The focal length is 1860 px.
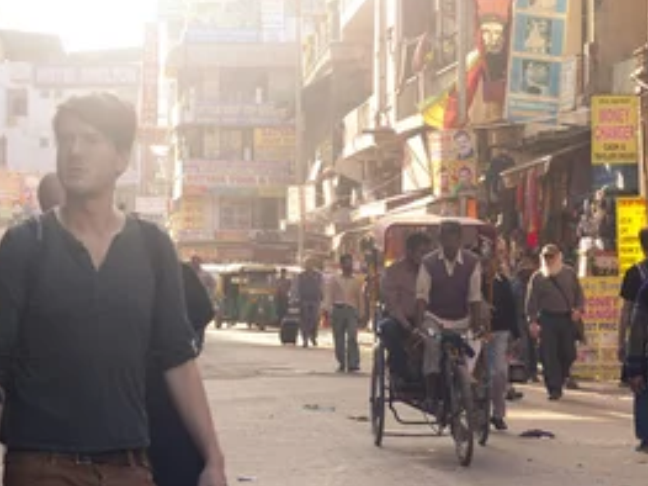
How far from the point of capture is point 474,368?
51.6 ft

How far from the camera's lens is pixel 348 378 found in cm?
2665

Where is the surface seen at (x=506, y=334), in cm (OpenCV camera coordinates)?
(180, 90, 1839)

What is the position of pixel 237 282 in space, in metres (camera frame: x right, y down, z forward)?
(-2.80, 1.28, 60.70)

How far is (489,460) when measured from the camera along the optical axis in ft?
48.7

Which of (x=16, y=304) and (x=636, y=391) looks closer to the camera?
(x=16, y=304)

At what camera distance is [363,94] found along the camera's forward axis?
229 feet

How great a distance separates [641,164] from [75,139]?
23801mm

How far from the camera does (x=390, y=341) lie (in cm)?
1581

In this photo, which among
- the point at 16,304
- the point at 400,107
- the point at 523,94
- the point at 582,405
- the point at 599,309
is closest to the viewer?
the point at 16,304

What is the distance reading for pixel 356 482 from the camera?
1318 centimetres

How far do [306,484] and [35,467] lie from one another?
8428mm

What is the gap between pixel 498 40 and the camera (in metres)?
35.3

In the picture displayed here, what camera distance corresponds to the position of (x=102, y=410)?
4746mm

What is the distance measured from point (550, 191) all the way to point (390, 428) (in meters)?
16.6

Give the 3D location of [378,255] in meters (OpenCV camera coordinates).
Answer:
(1.07, 0.24, 36.93)

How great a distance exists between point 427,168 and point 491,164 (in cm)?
701

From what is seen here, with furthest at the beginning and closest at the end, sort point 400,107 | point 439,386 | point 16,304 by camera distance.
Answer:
point 400,107, point 439,386, point 16,304

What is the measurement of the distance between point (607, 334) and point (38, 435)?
21193 mm

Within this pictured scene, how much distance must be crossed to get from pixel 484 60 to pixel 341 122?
30355 millimetres

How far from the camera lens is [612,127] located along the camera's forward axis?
2803cm

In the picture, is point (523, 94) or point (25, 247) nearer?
point (25, 247)

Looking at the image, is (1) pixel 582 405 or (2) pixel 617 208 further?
(2) pixel 617 208
